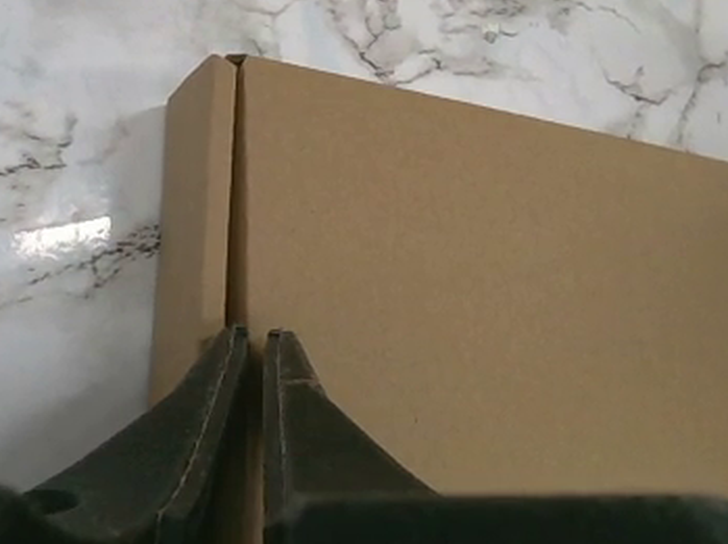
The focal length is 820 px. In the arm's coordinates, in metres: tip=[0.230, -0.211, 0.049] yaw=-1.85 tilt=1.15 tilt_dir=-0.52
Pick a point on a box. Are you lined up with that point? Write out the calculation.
Box: pixel (543, 307)
Spot straight below the gripper: (182, 366)
Offset right in the picture ~ 0.075 m
Offset up in the picture ~ 0.013 m
Picture right, in the arm's axes = (cos(yaw), sin(yaw)) = (cos(-1.85), sin(-1.85)) = (-0.276, -0.961)
Picture up, in the arm's axes = (-sin(yaw), cos(yaw)) = (0.961, -0.276)
Move = offset right * picture right + offset up * picture up = 0.075 * (-0.276, -0.961) + 0.013 * (0.961, -0.276) = (-0.008, -0.076) m
New position = tip + move = (0.230, -0.211) + (-0.008, -0.076) = (0.222, -0.287) m
Length of the move = sqrt((-0.008)**2 + (-0.076)**2) = 0.076 m
Lined up (within 0.02 m)? 0.076 >= 0.02, so no
